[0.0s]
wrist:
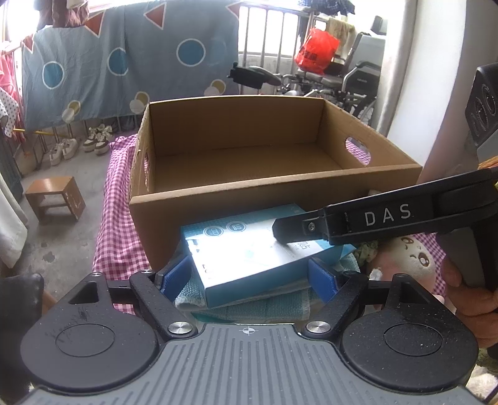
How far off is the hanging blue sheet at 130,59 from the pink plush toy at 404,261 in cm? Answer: 173.3
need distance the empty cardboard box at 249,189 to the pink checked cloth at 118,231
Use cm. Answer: 19.7
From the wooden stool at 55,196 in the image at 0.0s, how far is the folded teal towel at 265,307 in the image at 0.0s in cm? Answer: 112.9
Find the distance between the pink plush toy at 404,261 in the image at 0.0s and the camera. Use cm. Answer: 19.8
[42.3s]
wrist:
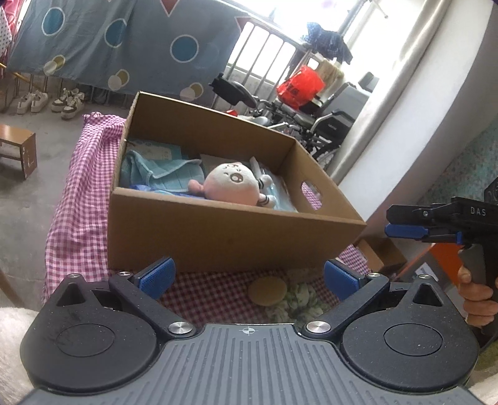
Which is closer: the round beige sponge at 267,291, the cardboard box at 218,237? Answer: cardboard box
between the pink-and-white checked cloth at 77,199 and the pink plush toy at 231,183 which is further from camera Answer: pink plush toy
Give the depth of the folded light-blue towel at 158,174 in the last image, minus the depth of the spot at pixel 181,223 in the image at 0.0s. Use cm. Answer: 14.6
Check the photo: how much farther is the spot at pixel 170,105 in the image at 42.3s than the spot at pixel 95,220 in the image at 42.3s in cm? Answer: 12.1
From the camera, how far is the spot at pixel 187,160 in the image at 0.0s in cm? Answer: 40.4
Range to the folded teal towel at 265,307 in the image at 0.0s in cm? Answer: 14.6
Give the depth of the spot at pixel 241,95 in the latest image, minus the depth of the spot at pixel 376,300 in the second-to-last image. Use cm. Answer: 117.5
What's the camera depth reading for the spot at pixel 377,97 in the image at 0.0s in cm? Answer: 106.8
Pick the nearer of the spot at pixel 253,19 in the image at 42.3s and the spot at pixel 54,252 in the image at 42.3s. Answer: spot at pixel 54,252 in the image at 42.3s
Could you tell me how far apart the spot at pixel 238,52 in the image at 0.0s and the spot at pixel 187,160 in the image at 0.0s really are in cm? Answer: 145.6
